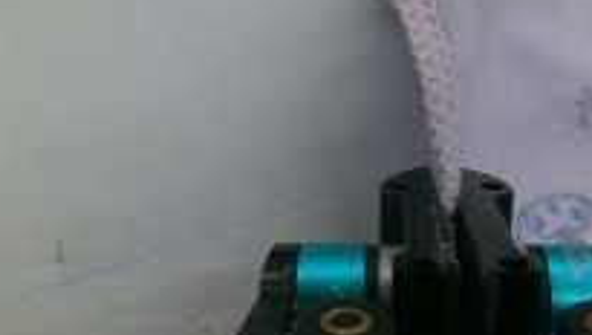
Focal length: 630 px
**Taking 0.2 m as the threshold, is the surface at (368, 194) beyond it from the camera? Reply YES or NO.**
NO

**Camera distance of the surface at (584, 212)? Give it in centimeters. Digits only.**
10.9

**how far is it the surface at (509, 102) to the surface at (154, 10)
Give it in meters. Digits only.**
0.073

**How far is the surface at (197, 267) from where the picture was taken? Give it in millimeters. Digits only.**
102

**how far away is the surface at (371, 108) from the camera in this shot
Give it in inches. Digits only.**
4.9

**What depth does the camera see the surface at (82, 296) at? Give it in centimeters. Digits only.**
9.7

